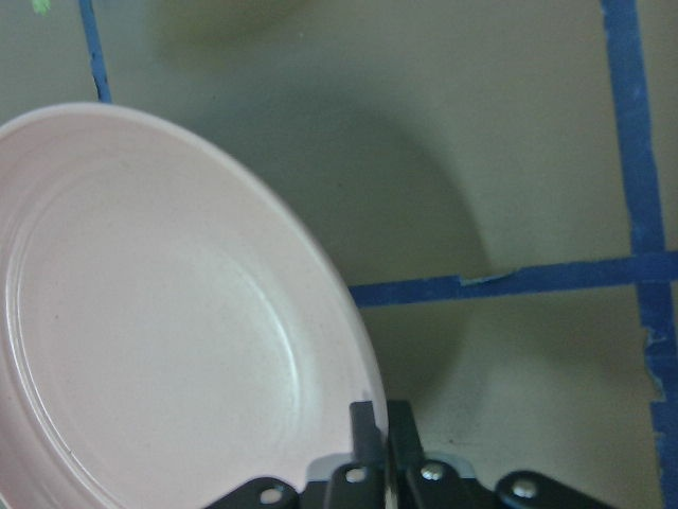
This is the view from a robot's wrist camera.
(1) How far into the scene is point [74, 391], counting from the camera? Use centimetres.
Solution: Approx. 21 centimetres
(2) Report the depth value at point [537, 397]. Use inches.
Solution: Approx. 7 inches
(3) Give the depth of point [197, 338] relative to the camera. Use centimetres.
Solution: Approx. 18 centimetres
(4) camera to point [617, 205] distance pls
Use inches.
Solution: Approx. 7 inches
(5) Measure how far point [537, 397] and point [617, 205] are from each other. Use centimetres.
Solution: Approx. 8 centimetres
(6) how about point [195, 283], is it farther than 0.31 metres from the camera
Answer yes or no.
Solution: No
